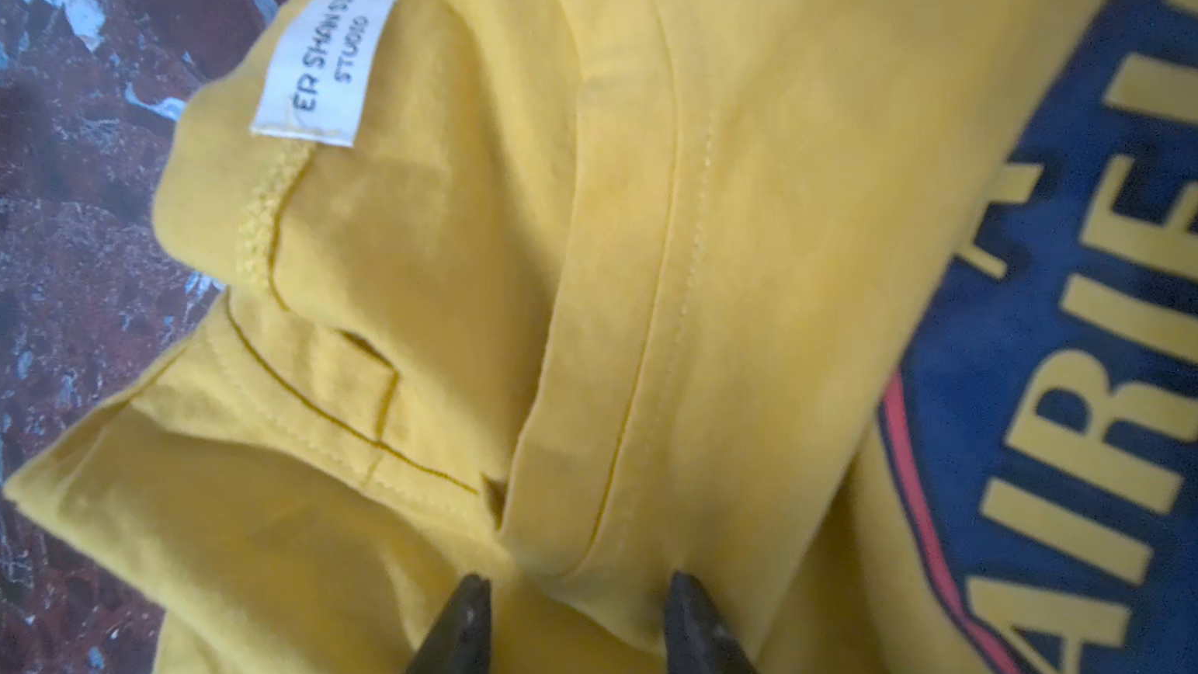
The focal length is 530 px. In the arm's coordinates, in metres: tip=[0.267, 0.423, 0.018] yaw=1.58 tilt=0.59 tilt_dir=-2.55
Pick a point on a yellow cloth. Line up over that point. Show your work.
Yellow cloth: at (536, 363)
Where the gripper would land: (567, 597)
Gap right in the image ≈ -0.009 m
Gap up in the image ≈ 0.039 m
Image right, in the arm's axes = (cos(yaw), sin(yaw)) = (cos(1.58), sin(1.58)) = (-0.009, 1.000)
Image up, in the arm's axes = (-sin(yaw), cos(yaw)) = (-1.000, -0.009)
Move = gap right * image right + gap up * image up = -0.009 * (-0.009, 1.000) + 0.039 * (-1.000, -0.009) = (-0.039, -0.009) m
Goal = tip + move = (0.267, 0.423) + (-0.039, -0.009) = (0.228, 0.414) m
Length of the move = sqrt((-0.039)^2 + (-0.009)^2) = 0.040 m
Lined up before moving (within 0.02 m)? 0.040 >= 0.02, so no
